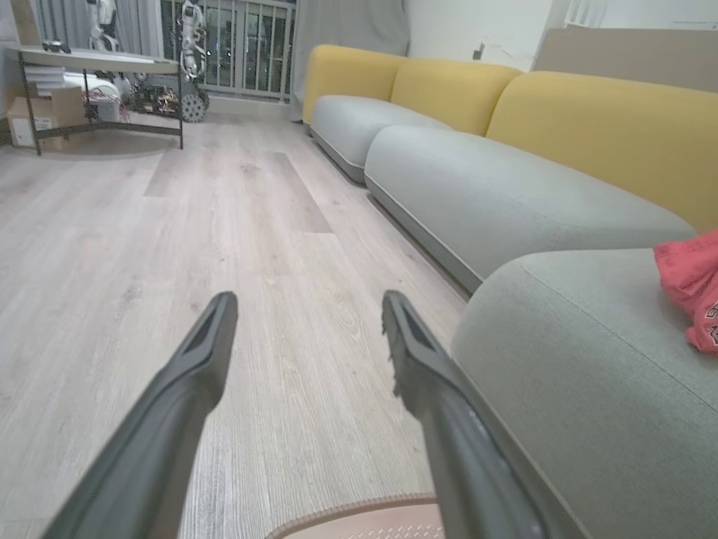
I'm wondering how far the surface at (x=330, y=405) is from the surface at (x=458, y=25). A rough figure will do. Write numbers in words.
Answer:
Two hundred ninety-two centimetres.
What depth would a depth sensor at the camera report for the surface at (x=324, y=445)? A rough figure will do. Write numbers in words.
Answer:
Sixty-five centimetres.
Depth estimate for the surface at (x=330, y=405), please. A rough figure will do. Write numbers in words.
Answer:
Seventy-three centimetres.
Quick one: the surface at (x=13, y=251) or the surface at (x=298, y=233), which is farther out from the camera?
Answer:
The surface at (x=298, y=233).
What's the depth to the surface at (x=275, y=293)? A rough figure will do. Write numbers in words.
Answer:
One hundred one centimetres.
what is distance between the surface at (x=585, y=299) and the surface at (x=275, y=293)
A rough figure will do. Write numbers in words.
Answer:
Seventy-two centimetres.
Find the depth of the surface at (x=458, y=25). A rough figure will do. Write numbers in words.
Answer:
Two hundred sixty-six centimetres.
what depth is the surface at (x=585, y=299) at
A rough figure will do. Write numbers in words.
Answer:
Fifty-four centimetres.
